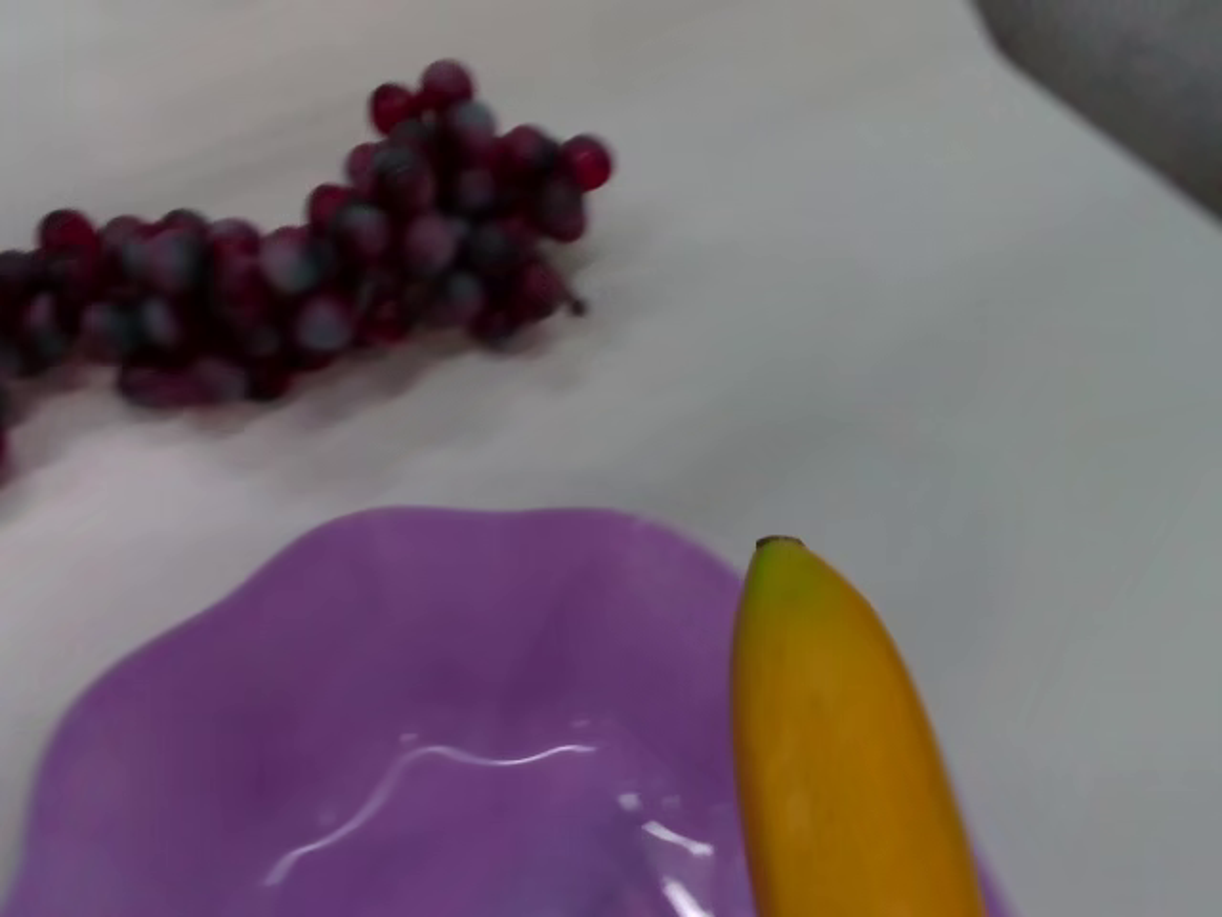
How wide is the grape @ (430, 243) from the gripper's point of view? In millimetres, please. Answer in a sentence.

In reality, the grape @ (430, 243) is 17 mm wide.

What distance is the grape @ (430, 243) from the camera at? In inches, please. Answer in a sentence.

The grape @ (430, 243) is at a depth of 13.5 in.

